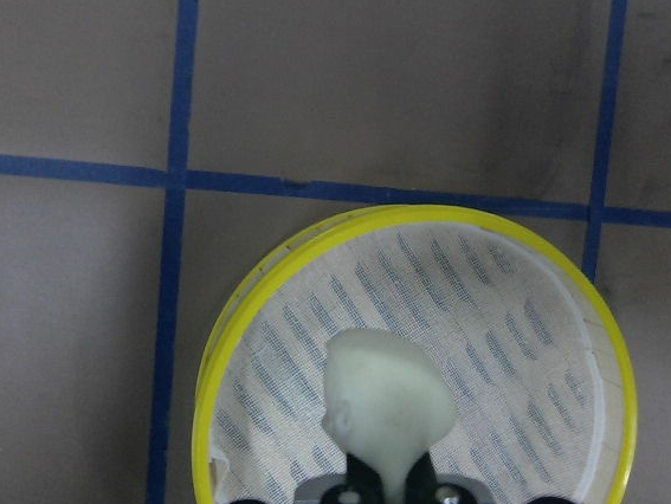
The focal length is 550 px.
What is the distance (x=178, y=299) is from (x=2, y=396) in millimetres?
102

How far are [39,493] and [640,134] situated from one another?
1.304 feet

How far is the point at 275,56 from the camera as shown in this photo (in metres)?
0.289

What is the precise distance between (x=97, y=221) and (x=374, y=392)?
0.198 meters

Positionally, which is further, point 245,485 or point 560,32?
point 560,32

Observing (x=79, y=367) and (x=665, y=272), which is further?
(x=665, y=272)

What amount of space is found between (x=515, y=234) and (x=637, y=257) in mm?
130

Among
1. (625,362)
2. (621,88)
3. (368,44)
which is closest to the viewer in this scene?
(625,362)

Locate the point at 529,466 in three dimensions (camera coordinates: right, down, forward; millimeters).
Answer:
(110, 122, 308)

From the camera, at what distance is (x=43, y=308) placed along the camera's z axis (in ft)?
0.928

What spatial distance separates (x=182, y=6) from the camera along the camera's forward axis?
0.917 ft

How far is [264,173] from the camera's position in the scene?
29.4cm

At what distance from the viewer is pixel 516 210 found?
0.319m

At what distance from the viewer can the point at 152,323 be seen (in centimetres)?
29.2

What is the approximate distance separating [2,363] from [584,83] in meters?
0.355

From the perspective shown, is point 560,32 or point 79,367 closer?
point 79,367

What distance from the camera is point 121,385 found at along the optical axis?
0.293 metres

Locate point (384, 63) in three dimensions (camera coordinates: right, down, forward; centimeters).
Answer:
(2.6, -10.3, 29.9)

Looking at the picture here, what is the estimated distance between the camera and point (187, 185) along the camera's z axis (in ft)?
0.946

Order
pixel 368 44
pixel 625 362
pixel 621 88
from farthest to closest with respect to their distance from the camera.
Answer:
pixel 621 88
pixel 368 44
pixel 625 362

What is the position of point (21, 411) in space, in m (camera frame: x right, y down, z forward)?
(-0.164, 0.083, 0.286)

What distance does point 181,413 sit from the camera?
298 mm

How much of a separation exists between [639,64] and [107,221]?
316 millimetres
